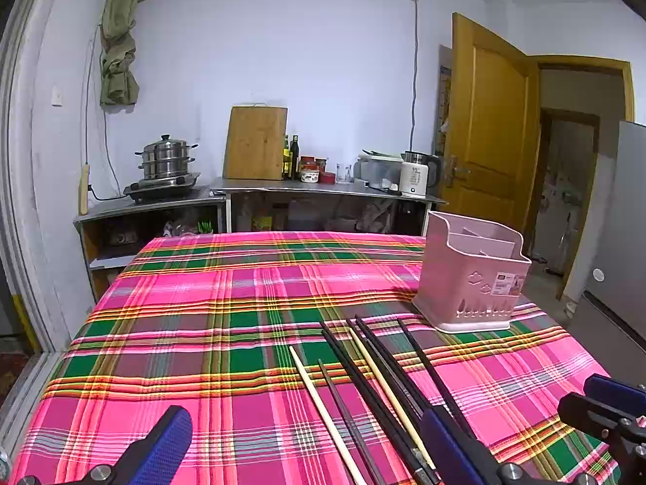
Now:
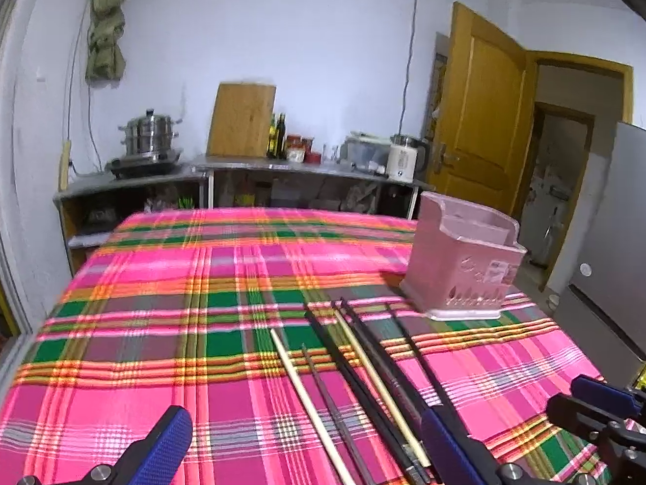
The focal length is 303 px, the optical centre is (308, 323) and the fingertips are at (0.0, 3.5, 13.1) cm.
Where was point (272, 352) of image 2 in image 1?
[291, 367]
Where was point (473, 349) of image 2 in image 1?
[482, 359]
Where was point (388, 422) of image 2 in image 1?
[398, 429]
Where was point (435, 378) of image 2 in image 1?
[445, 387]
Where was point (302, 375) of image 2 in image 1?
[319, 387]
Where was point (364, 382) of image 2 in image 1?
[377, 392]
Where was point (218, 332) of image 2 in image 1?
[240, 349]
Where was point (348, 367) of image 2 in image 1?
[362, 379]
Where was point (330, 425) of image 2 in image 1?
[344, 432]
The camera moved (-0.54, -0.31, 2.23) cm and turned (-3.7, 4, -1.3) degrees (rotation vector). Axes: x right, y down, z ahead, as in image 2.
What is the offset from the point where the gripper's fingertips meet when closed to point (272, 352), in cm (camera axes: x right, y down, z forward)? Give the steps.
Match in image 1: (291, 367)
Lens distortion: small
Corrected for the turn = (291, 367) rotated by (3.7, -4, 1.3) degrees = (269, 347)
Parallax in y = 347 - 352 = -5 px, too small to triangulate
Depth by eye ~ 28.0 cm
Right of the camera = (x - centre x) * depth / focal length = (272 - 308) * 28.0 / 303 = -3.3 cm
Down from the camera = (y - centre y) * depth / focal length = (352 - 323) * 28.0 / 303 = 2.7 cm
From the fingertips = (right, down, depth) - fingertips = (-3.3, 2.7, 28.0) - (0.0, 3.5, 13.1) = (-3.3, -0.8, 14.9) cm
Between the fingers? no
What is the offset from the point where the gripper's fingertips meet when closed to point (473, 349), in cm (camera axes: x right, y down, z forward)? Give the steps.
Match in image 1: (482, 359)
Lens distortion: too large to triangulate
Depth by eye ~ 31.7 cm
Right of the camera ~ 19.4 cm
Down from the camera ~ 3.0 cm
From the fingertips = (right, down, depth) - fingertips = (19.4, 3.0, 31.7) - (0.0, 3.5, 13.1) = (19.4, -0.5, 18.6) cm
Between the fingers? no
